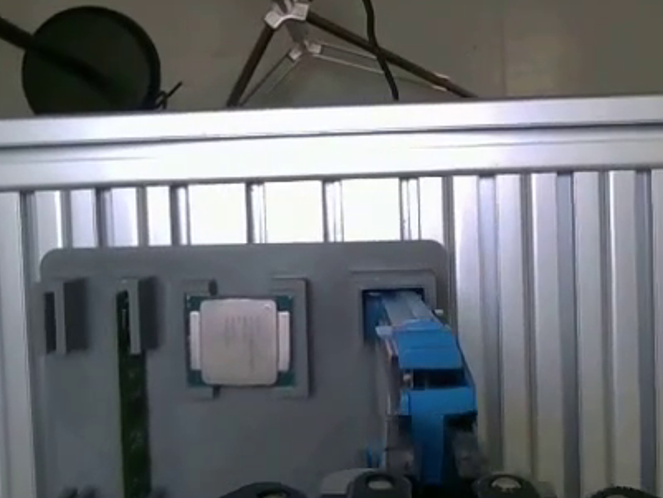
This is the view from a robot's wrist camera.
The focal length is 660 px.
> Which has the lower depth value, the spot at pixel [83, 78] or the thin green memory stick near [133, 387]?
The thin green memory stick near [133, 387].
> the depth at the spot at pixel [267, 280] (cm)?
33.2 cm.
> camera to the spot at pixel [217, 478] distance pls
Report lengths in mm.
335 mm.
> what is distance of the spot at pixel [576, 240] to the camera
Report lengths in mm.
332 mm.
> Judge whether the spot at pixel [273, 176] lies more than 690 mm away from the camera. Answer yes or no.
No.
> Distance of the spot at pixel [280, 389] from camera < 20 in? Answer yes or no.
Yes.
